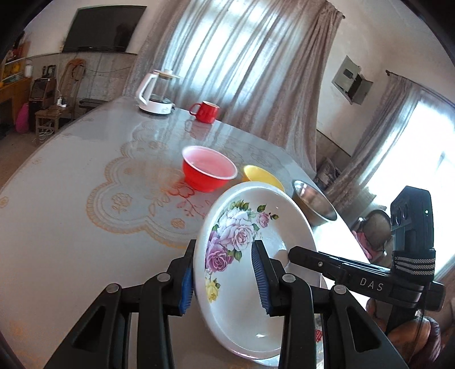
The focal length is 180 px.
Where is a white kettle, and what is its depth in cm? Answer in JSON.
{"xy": [152, 90], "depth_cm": 49.8}
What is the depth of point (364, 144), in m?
1.812
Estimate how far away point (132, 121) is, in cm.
44.9
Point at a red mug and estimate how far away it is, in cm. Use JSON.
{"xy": [206, 114], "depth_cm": 68.1}
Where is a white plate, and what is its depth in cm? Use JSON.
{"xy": [253, 210], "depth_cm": 15.3}
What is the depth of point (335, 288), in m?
0.064
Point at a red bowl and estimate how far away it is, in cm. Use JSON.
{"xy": [210, 167], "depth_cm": 38.2}
